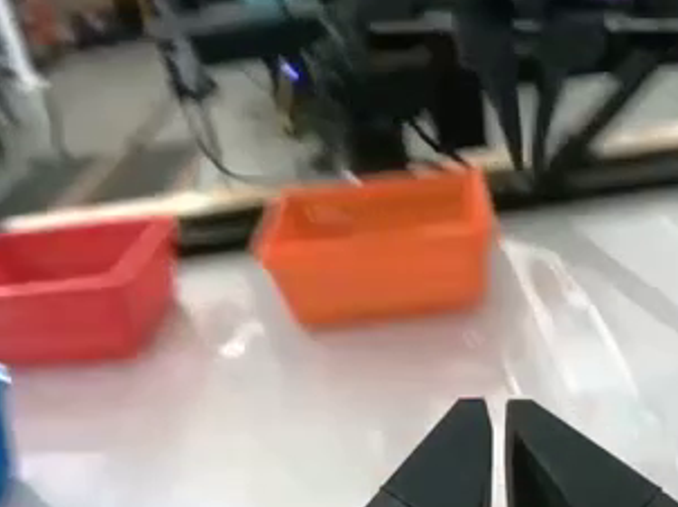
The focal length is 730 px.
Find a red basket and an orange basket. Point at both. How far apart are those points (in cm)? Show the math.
Red basket: at (52, 295), depth ≈ 45.3 cm
Orange basket: at (371, 250), depth ≈ 45.6 cm
Gap across the image ≈ 20.2 cm
Depth gap = 45.6 − 45.3 = 0.3 cm
Total distance = √(gap across the image² + depth gap²) = √(20.2² + 0.3²) = 20.2 cm
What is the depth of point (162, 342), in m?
0.501
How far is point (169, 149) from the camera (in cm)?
336.6
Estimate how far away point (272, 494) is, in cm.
36.2
